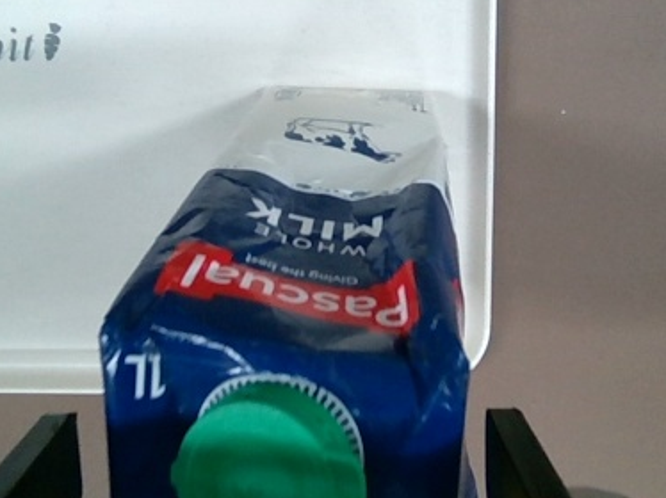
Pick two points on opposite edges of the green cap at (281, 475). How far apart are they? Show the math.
True size ~ 3.3 cm
Opposite edges: (175, 491), (362, 463)
Apparent size = sqrt((362 - 175)**2 + (491 - 463)**2) = 189 px
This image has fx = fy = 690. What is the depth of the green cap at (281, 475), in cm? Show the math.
Distance from the camera = focal length * true size / apparent size = 690 * 3.3 / 189 = 12.0 cm
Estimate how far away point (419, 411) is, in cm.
12.0
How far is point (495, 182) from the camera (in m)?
0.314
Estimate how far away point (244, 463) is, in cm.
11.6
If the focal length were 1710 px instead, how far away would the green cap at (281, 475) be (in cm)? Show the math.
Distance from the camera = focal length * true size / apparent size = 1710 * 3.3 / 189 = 29.9 cm
